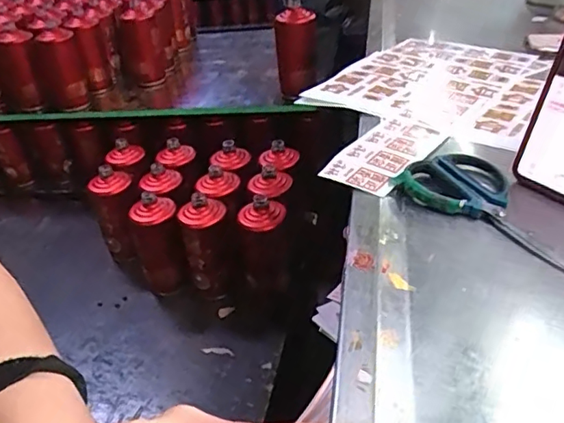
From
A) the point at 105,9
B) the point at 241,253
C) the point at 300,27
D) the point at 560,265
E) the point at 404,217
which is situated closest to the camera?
the point at 560,265

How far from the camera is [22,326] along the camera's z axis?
1.024 ft

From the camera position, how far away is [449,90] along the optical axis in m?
0.70

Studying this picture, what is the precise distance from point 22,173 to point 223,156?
2.139ft

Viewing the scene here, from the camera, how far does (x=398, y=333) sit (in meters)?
0.36

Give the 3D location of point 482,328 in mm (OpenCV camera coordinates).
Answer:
(130, 76, 362)

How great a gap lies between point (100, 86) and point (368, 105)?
88.0cm

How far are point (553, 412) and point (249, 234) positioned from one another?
2.244 feet

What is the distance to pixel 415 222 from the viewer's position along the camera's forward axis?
1.523ft

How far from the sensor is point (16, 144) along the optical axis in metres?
1.36

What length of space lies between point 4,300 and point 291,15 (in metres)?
0.91

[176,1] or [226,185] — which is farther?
[176,1]

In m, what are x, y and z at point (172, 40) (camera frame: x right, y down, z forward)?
(-0.298, -0.463, 1.452)

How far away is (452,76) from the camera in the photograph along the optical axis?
0.75 meters

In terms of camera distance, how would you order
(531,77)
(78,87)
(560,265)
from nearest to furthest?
1. (560,265)
2. (531,77)
3. (78,87)

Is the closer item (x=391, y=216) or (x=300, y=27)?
(x=391, y=216)

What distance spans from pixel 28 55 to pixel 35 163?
0.28 meters

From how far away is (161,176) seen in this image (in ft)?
3.28

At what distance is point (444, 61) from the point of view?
78.6 cm

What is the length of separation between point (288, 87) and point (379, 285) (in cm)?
84.9

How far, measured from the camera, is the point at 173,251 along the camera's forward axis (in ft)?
3.06

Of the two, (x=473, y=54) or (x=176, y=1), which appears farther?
(x=176, y=1)

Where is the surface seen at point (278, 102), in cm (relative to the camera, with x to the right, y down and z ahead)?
(-0.9, -23.7, 117.8)
